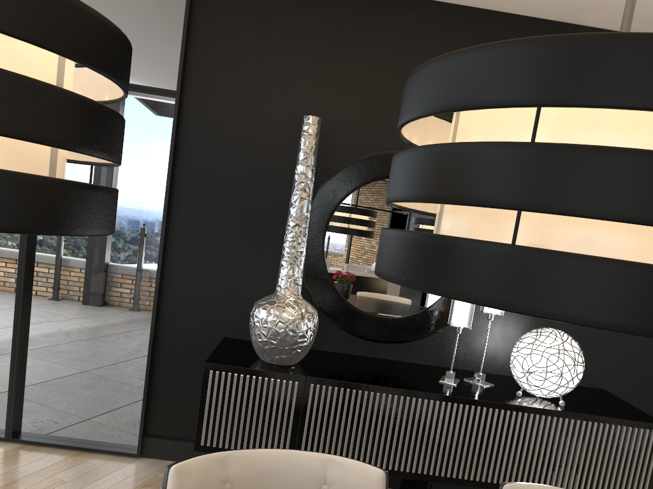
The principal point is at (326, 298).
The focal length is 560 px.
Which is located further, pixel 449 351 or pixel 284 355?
pixel 449 351

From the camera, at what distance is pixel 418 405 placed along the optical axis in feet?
8.71

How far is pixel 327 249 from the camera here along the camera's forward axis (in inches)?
123

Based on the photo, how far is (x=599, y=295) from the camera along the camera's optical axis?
1.67 feet

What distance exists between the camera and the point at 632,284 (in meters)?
0.50

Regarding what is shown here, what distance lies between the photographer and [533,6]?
290 centimetres

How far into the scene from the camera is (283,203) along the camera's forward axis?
3.11m

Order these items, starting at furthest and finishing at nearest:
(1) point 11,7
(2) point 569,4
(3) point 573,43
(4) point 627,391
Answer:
(4) point 627,391
(2) point 569,4
(1) point 11,7
(3) point 573,43

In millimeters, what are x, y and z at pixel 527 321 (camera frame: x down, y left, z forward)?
(135, -1154, 3239)

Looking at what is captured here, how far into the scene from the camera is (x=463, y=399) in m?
2.67

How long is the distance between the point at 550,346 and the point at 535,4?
1.74 meters

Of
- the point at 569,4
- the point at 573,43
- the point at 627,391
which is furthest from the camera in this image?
the point at 627,391

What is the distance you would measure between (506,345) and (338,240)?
1.15m

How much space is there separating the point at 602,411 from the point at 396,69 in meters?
2.06

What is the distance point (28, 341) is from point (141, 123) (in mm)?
1372

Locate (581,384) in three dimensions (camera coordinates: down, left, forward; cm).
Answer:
(51, -150, 330)

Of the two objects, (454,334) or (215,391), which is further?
(454,334)

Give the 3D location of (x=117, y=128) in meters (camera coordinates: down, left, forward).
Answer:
(-0.22, 0.27, 0.74)

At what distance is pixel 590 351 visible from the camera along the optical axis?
10.7 feet

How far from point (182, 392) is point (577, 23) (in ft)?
9.77

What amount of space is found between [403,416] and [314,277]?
36.7 inches

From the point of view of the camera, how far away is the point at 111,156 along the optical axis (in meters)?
0.73

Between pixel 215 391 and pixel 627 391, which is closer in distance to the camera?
pixel 215 391
